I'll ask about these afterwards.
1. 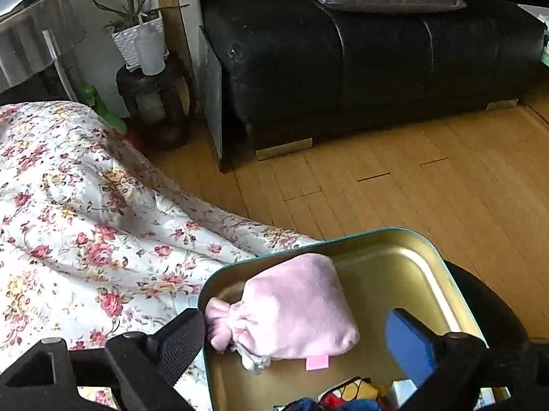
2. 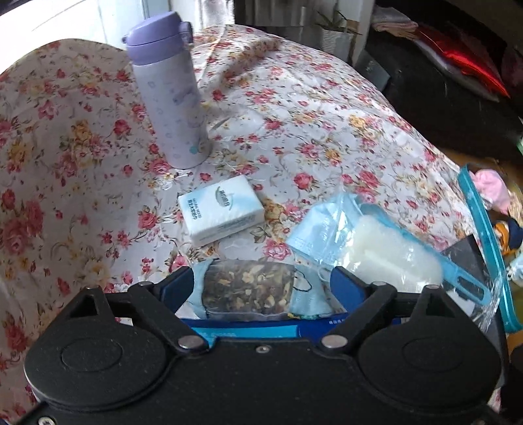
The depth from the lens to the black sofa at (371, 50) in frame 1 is 75.9 centimeters.
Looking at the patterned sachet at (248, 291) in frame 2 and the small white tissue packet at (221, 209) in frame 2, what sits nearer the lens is the patterned sachet.
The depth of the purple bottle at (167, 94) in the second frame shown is 20.2 centimeters.
